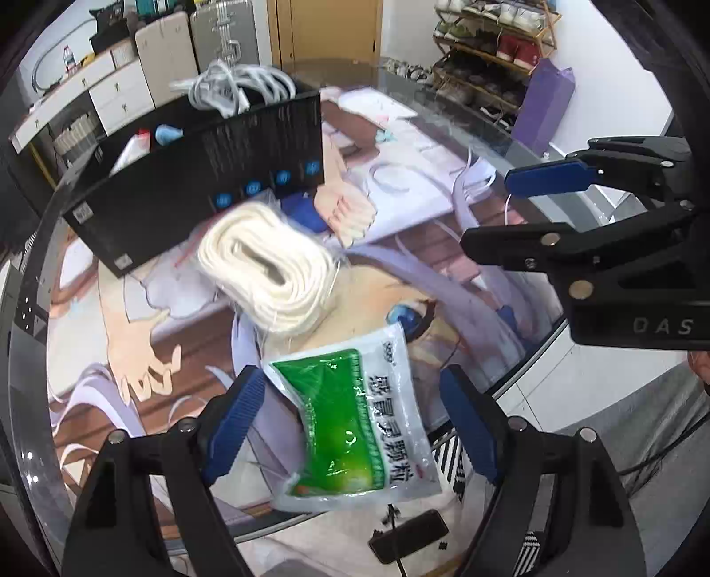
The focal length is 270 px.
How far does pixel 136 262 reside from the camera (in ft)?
0.481

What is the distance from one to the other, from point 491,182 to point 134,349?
0.991 feet

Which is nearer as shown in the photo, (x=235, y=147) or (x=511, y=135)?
(x=235, y=147)

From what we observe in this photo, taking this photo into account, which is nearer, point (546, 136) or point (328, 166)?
point (328, 166)

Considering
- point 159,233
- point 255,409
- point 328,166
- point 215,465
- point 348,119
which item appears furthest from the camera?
point 348,119

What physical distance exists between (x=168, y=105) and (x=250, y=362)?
23.2cm

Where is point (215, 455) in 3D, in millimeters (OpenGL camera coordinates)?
(-40, -46, -62)

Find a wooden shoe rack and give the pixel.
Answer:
(488, 49)

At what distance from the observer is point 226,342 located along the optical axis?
0.131 metres

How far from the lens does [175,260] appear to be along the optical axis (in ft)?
0.514

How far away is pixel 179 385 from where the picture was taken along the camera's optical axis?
11.7 cm

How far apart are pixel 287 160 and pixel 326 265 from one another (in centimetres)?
8.8

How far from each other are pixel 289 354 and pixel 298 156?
129mm

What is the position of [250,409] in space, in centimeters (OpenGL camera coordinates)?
(-4.0, -4.4, -9.4)

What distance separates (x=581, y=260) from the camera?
0.062 metres

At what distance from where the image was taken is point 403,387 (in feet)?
0.379

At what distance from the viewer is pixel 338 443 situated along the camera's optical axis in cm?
9.6

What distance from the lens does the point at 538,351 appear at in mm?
133
